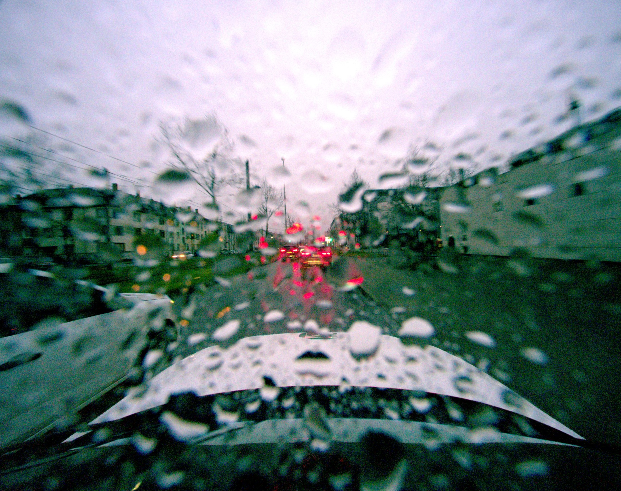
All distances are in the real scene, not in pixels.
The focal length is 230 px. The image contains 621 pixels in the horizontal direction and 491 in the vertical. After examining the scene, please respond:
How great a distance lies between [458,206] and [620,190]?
1096 cm

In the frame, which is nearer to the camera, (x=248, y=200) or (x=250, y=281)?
(x=250, y=281)

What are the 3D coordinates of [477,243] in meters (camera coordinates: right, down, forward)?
(12.68, -0.01, 18.13)

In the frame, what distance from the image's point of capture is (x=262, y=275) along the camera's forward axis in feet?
39.1

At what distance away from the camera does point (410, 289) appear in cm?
718

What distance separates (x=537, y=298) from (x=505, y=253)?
12.7 meters

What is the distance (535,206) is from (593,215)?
9.48 ft

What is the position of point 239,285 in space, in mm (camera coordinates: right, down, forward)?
(-2918, 1592, 9030)

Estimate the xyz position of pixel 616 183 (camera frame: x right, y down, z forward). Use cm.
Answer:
(1245, -248, 959)

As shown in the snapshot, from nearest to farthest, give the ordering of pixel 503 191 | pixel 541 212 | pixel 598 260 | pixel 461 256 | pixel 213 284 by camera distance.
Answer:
pixel 213 284 < pixel 598 260 < pixel 541 212 < pixel 503 191 < pixel 461 256

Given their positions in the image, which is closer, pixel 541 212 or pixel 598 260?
pixel 598 260

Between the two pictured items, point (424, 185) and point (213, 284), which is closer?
point (213, 284)

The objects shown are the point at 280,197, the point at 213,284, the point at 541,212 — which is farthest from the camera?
the point at 280,197

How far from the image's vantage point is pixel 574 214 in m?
11.2

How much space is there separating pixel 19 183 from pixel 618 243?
30.1 metres

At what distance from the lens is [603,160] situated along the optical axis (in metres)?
9.97

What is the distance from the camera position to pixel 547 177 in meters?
12.4

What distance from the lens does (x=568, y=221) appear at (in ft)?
37.6

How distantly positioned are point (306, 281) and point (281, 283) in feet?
11.4

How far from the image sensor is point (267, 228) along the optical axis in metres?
26.4

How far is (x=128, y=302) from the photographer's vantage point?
2.47 m

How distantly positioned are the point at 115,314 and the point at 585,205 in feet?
55.5

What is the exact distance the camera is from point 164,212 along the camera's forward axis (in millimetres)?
26898
